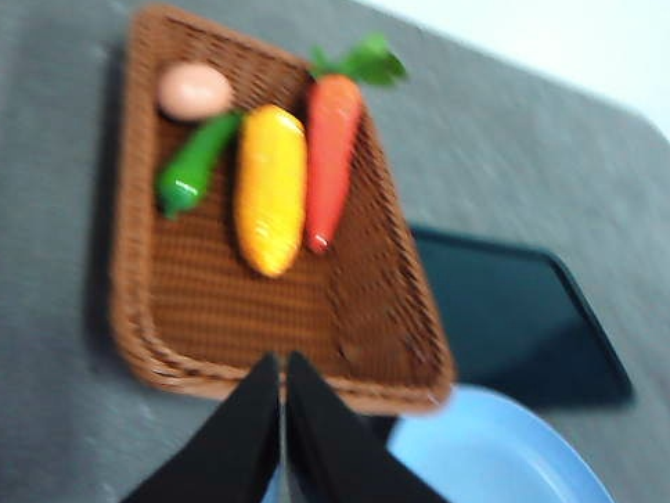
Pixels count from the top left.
**Which one is more in the foreground, the green pepper near x=182, y=183 or the carrot near x=335, y=106?**
the green pepper

**What's the actual width across the corn near x=270, y=183? Measure in cm.**
~4.4 cm

